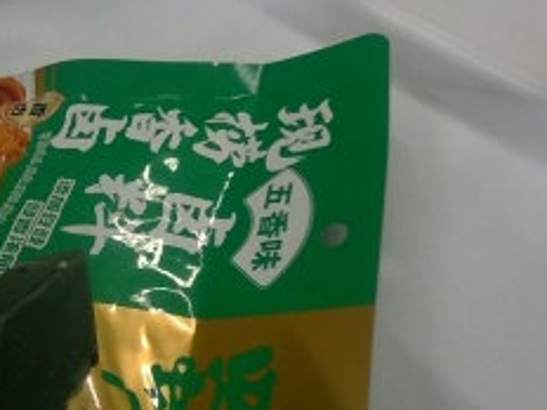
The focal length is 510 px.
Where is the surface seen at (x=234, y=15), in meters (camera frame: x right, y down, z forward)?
(-0.019, -0.093, 0.258)

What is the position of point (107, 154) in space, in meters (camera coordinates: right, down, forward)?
(-0.056, -0.017, 0.178)

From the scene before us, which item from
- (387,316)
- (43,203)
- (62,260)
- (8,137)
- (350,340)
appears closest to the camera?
(62,260)

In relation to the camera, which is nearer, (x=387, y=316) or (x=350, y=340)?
(x=350, y=340)

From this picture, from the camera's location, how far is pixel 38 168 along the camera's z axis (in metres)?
0.18

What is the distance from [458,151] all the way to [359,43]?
0.05 meters

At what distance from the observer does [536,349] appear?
137mm

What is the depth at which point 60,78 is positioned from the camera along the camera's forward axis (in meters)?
0.20

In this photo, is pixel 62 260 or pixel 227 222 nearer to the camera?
pixel 62 260

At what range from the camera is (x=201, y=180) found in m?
0.17

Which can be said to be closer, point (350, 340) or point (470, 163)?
point (350, 340)

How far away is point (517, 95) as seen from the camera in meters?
0.20

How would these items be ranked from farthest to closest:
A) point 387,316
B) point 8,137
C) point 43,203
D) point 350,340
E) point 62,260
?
point 8,137 → point 43,203 → point 387,316 → point 350,340 → point 62,260

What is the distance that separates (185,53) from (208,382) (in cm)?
16.3

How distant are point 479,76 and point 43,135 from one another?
6.71 inches

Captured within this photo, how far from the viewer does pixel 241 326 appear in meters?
0.14

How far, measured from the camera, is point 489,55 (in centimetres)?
21.0

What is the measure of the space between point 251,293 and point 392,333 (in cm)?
4.3

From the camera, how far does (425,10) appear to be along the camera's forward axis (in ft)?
0.73

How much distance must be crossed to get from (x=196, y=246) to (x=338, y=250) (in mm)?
46

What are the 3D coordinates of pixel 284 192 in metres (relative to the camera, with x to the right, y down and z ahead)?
(0.003, -0.004, 0.157)

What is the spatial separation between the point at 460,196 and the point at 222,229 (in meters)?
0.08

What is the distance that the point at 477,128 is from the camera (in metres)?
0.19
